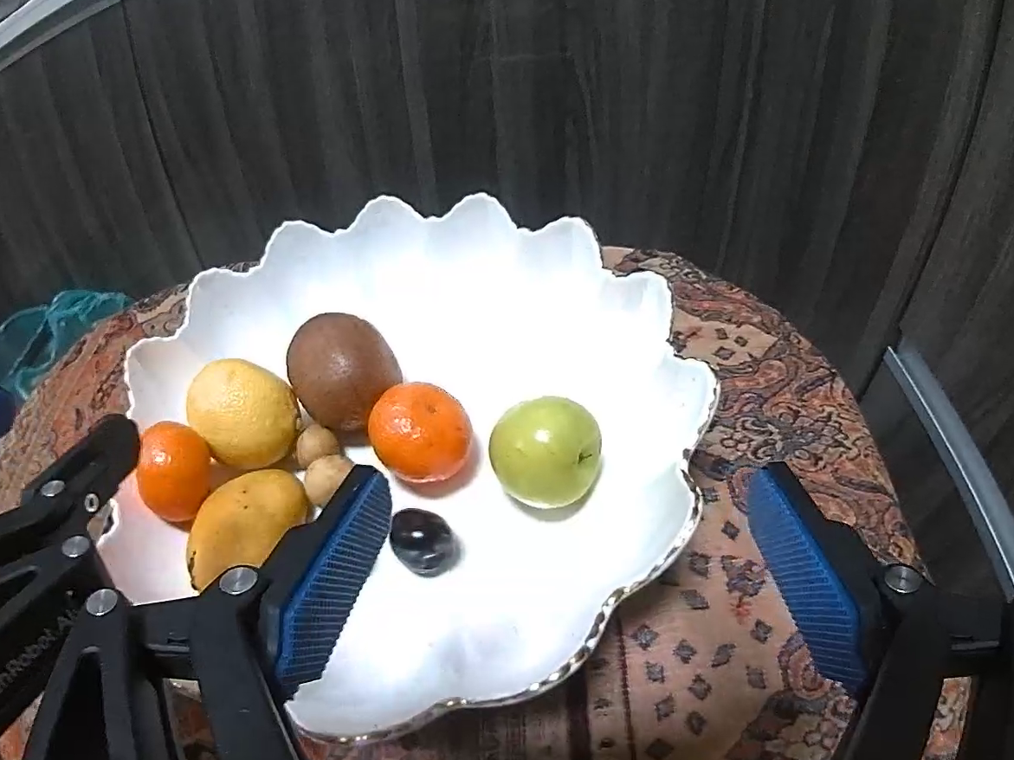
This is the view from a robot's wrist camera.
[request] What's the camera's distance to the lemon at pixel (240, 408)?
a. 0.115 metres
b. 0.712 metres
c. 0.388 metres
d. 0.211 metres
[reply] d. 0.211 metres
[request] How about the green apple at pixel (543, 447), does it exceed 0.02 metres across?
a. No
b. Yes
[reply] b. Yes
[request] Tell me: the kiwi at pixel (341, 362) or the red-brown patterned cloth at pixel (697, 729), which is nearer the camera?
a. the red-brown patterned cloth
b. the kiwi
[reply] a. the red-brown patterned cloth
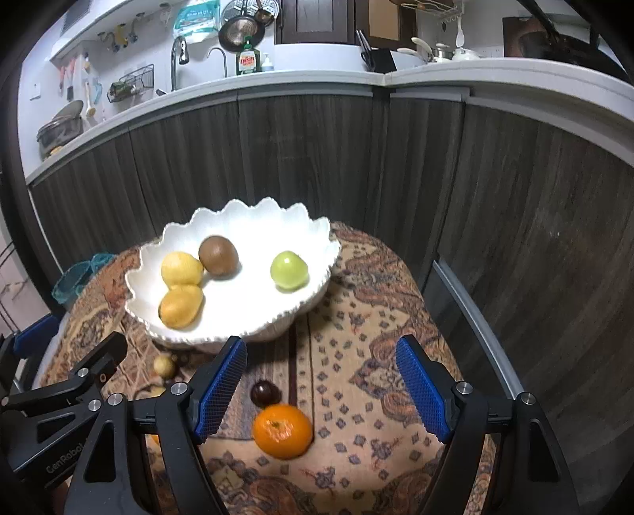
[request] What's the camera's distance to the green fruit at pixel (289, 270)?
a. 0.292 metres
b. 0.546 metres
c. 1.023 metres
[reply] a. 0.292 metres
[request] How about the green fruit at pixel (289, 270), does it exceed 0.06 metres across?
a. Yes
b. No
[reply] b. No
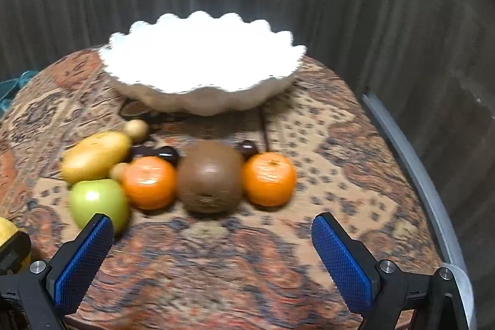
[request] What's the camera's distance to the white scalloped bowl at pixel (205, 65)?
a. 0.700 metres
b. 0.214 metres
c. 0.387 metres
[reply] c. 0.387 metres
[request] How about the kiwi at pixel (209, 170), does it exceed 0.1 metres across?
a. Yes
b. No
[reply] b. No
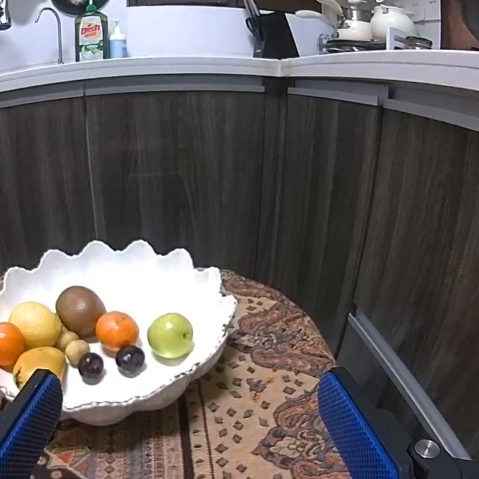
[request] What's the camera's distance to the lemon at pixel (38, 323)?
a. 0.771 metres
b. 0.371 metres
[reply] b. 0.371 metres
